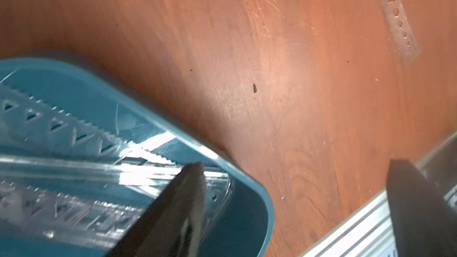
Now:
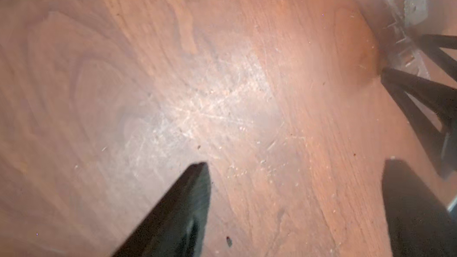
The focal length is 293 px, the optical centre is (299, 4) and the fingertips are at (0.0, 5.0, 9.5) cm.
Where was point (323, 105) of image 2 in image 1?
[328, 8]
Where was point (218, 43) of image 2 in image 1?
out of view
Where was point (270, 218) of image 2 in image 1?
[284, 83]
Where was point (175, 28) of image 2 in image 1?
out of view
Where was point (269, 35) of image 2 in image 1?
out of view
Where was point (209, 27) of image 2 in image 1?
out of view
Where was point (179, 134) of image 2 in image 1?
out of view
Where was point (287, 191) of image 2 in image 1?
[298, 68]
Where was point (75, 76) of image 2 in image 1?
out of view
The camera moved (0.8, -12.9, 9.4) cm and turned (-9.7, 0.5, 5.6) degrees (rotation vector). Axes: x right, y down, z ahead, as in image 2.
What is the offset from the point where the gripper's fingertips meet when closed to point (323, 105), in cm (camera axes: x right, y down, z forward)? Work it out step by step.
Same point in image 1: (328, 8)
Lens distortion: small
Corrected for the turn = (328, 8) rotated by (9.7, -0.5, -5.6) degrees = (324, -45)
Parallax in y = -45 - 105 = -150 px
Pixels from centre = -45 - 4 = -49 px
Depth = (focal length * move down - pixels from centre * move ahead) / parallax = (293 * (-12.9) - (-49) * 9.4) / (-150) = (-3779.7 - (-460.6)) / (-150) = -3319.1 / (-150) = 22.1 cm
Right of the camera ~ 1.8 cm
Down from the camera ~ 7.1 cm
Offset = (right, down, depth) - fingertips = (1.8, 7.1, 22.1) - (0.0, 5.0, 9.5) = (1.8, 2.1, 12.6) cm
Would closing now pinch that exact spot? no
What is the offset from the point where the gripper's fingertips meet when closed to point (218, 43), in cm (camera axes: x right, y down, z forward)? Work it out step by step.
Same point in image 1: out of view, so can't triangulate
Estimated depth ~ 17.6 cm
Right of the camera = (x - centre x) * depth / focal length = (218 - 299) * 17.6 / 293 = -4.9 cm
Down from the camera = (y - centre y) * depth / focal length = (43 - 4) * 17.6 / 293 = 2.3 cm
Offset = (right, down, depth) - fingertips = (-4.9, 2.3, 17.6) - (0.0, 5.0, 9.5) = (-4.9, -2.7, 8.1) cm
Would closing now pinch that exact spot? no
